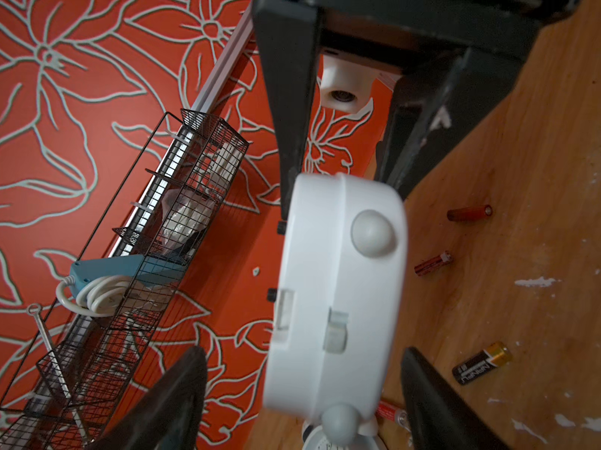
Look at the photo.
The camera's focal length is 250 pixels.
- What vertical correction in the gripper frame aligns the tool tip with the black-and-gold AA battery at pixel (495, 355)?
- down 9.5 centimeters
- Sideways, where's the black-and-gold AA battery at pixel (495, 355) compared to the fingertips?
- right 14.9 centimeters
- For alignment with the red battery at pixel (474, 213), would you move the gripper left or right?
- right
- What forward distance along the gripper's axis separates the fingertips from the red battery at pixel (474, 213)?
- 18.8 centimeters
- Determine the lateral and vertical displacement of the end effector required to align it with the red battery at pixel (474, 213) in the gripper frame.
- right 18.4 centimeters; down 3.3 centimeters
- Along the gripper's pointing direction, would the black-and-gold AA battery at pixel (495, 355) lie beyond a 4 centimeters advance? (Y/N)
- Y
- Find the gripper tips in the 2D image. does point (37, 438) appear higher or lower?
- lower
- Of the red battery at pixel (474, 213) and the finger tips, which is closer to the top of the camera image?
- the red battery at pixel (474, 213)
